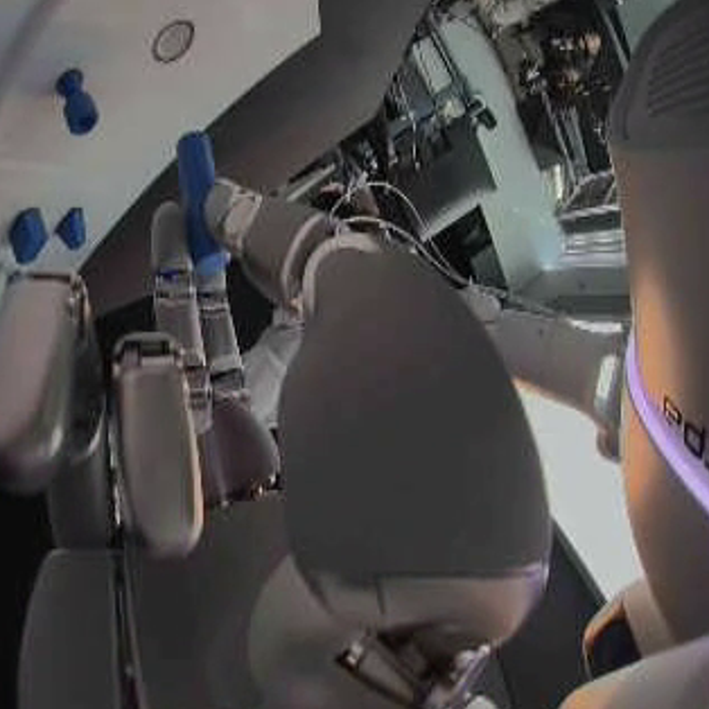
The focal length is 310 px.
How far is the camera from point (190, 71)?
0.122 m

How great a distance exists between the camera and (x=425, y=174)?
1.428 metres

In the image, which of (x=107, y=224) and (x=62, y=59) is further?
(x=107, y=224)

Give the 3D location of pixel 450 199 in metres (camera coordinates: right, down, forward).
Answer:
(0.518, -0.618, 1.476)

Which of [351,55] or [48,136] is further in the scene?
[351,55]

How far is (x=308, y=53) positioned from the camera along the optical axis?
0.653ft

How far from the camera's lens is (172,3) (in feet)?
0.250

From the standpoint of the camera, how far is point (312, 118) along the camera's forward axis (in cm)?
34.9

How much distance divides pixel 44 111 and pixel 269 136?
27.5 cm

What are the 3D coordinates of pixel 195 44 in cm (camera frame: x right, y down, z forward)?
(-7.4, -12.9, 10.7)

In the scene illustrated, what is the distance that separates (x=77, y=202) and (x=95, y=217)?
0.043m

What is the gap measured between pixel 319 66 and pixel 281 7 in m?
0.117

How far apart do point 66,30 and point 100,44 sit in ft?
0.060

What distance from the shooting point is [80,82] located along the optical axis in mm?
66

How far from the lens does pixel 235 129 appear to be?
0.770 ft

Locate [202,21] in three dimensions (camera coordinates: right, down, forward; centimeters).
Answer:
(-6.6, -13.1, 9.8)

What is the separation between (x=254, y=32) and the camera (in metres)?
0.134

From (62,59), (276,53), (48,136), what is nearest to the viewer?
(62,59)

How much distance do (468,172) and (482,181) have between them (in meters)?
0.087

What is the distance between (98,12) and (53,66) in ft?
0.082

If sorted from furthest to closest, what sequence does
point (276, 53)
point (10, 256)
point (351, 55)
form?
point (351, 55) > point (276, 53) > point (10, 256)

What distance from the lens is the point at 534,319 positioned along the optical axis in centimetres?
42.4

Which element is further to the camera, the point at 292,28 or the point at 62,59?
the point at 292,28
